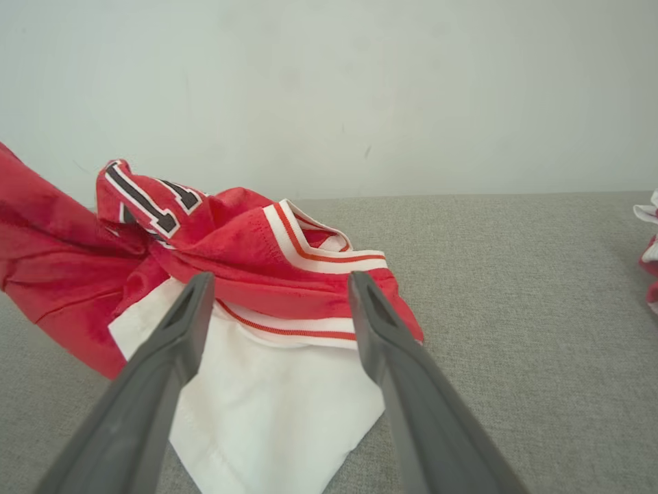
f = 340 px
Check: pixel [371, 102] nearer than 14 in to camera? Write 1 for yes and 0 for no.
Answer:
0
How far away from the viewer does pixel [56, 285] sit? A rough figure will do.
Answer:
That's 17 cm.
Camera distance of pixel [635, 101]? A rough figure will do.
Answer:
About 42 cm.
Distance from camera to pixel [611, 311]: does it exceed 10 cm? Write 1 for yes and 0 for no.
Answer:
1
